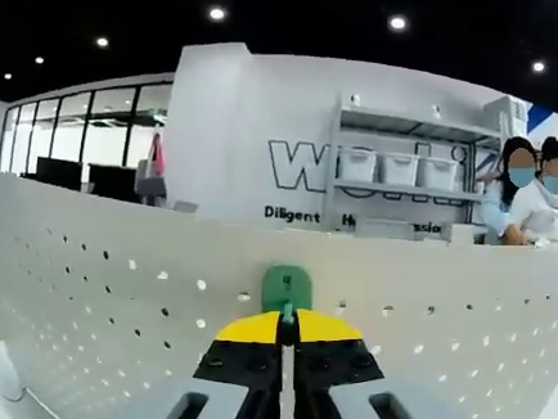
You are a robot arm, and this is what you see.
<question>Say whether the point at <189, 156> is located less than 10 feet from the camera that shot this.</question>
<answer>yep</answer>
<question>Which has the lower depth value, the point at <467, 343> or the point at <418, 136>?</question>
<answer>the point at <467, 343></answer>
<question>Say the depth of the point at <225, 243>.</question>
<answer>0.5 feet</answer>
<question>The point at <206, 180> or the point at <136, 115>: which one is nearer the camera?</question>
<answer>the point at <206, 180></answer>
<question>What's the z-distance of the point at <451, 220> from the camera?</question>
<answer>7.7 feet</answer>
